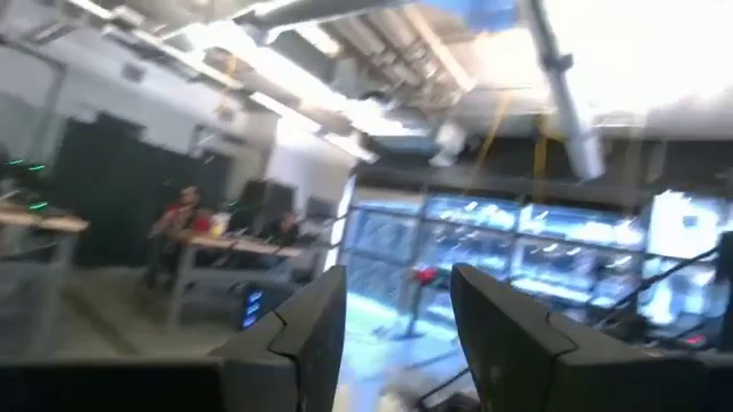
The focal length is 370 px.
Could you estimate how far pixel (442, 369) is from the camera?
354.8 cm

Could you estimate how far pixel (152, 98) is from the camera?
384.6 cm

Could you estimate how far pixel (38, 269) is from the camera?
227.0 cm

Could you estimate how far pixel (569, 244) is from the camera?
396.0 cm

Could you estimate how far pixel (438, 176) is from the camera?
481.6 cm

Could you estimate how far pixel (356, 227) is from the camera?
510.9 cm

